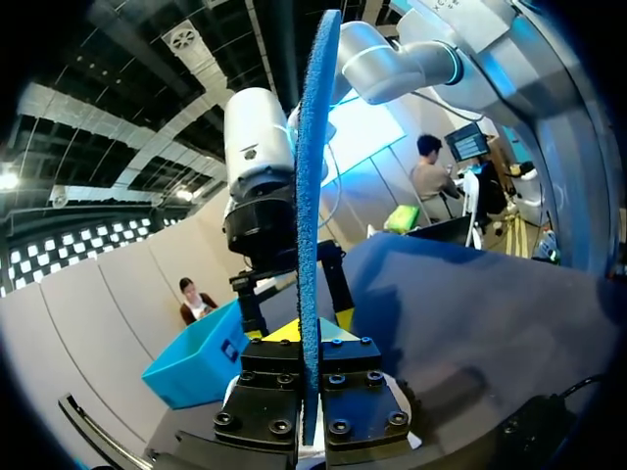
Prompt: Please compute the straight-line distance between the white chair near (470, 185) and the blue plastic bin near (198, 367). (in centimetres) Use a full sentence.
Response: The 3D distance between the white chair near (470, 185) and the blue plastic bin near (198, 367) comes to 128.5 cm.

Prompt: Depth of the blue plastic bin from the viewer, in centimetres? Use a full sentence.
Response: The camera is separated from the blue plastic bin by 34.2 cm.

